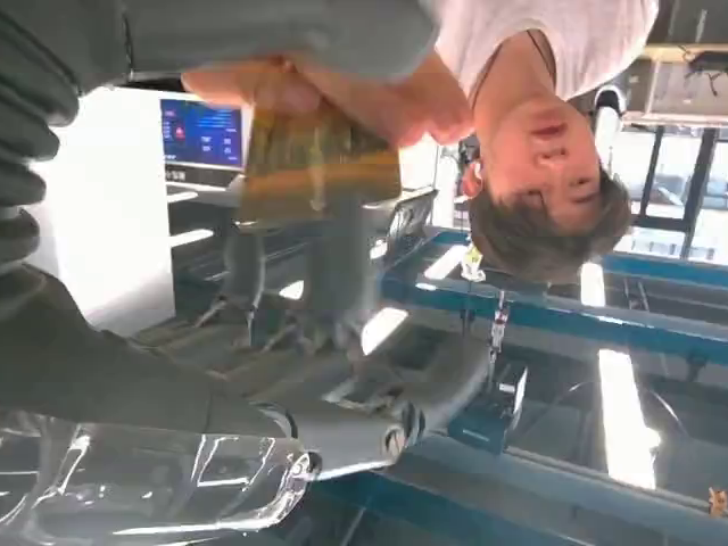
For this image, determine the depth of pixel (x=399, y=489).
It's roughly 1.94 m from the lens.
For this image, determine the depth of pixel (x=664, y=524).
It's roughly 1.67 m from the lens.
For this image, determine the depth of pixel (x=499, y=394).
It's roughly 1.90 m from the lens.
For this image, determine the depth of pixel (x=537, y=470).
It's roughly 1.88 m from the lens.
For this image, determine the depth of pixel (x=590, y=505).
It's roughly 1.79 m from the lens.
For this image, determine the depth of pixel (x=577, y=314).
It's roughly 2.91 m from the lens.
